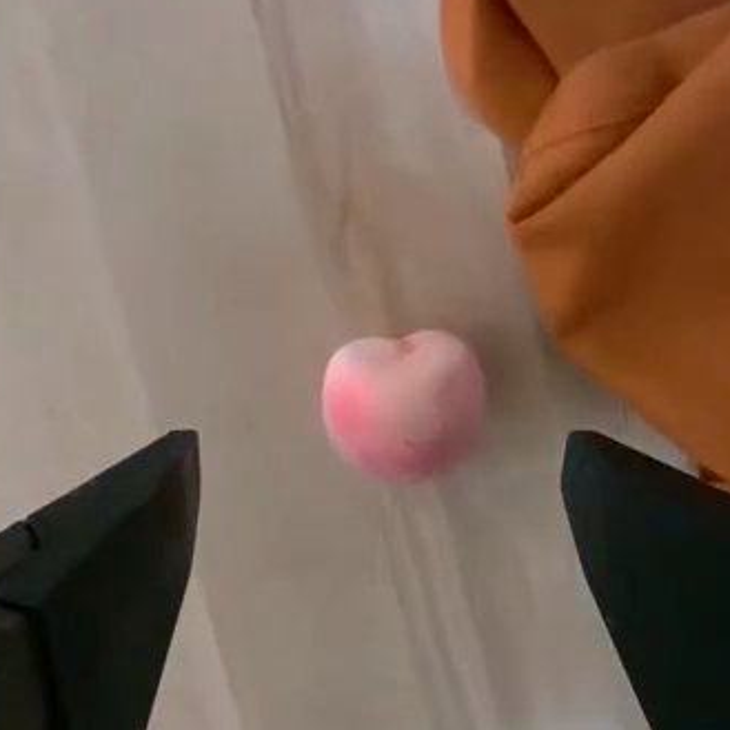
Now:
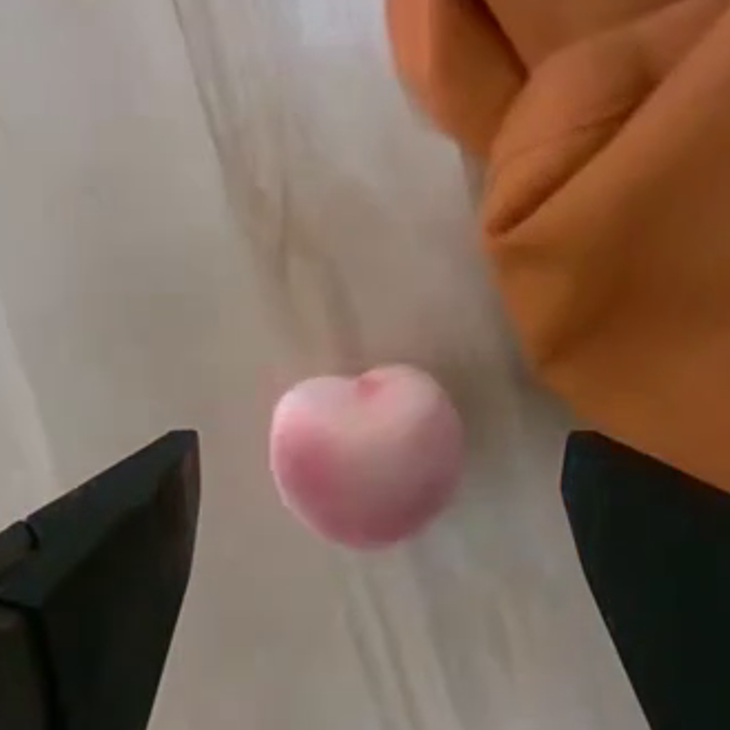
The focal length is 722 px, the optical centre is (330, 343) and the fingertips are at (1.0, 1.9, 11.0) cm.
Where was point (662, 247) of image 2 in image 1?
[673, 235]
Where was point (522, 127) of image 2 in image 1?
[547, 127]
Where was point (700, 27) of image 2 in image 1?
[716, 37]
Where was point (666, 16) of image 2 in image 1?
[688, 26]
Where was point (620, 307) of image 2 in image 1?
[632, 288]
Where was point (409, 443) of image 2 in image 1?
[439, 400]
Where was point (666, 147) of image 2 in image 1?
[677, 146]
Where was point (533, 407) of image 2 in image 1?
[556, 368]
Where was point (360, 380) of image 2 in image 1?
[400, 343]
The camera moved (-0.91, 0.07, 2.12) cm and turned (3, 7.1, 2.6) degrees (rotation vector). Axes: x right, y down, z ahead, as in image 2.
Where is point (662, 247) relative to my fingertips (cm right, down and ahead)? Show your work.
In image 1: (673, 235)
Lens distortion: small
With the camera's turn undone = (673, 235) rotated by (-3, -7.1, -2.6) degrees = (563, 265)
Parallax in x = 563 - 662 = -99 px
Pixels from centre = 563 - 330 = 233 px
Depth = (focal length * move right - pixels from centre * move ahead) / parallax = (722 * (-0.91) - 233 * 2.12) / (-99) = (-657.02 - 493.96) / (-99) = -1150.98 / (-99) = 11.6 cm
Right of the camera = (x - centre x) * depth / focal length = (662 - 330) * 11.6 / 722 = 5.3 cm
Down from the camera = (y - centre y) * depth / focal length = (247 - 343) * 11.6 / 722 = -1.5 cm
From the fingertips = (right, down, depth) - fingertips = (5.3, -1.5, 11.6) - (1.0, 1.9, 11.0) = (4.3, -3.4, 0.6) cm
Would the fingertips close on that exact spot? no
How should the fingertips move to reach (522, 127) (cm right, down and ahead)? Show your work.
In image 1: (547, 127)
Lens distortion: small
With the camera's turn undone = (547, 127) rotated by (-3, -7.1, -2.6) degrees = (442, 166)
Parallax in x = 442 - 522 = -80 px
Pixels from centre = 442 - 330 = 112 px
Depth = (focal length * move right - pixels from centre * move ahead) / parallax = (722 * (-0.91) - 112 * 2.12) / (-80) = (-657.02 - 237.44) / (-80) = -894.46 / (-80) = 11.2 cm
Right of the camera = (x - centre x) * depth / focal length = (522 - 330) * 11.2 / 722 = 3.0 cm
Down from the camera = (y - centre y) * depth / focal length = (127 - 343) * 11.2 / 722 = -3.4 cm
From the fingertips = (right, down, depth) - fingertips = (3.0, -3.4, 11.2) - (1.0, 1.9, 11.0) = (2.0, -5.3, 0.2) cm
Would the fingertips close on that exact spot? no
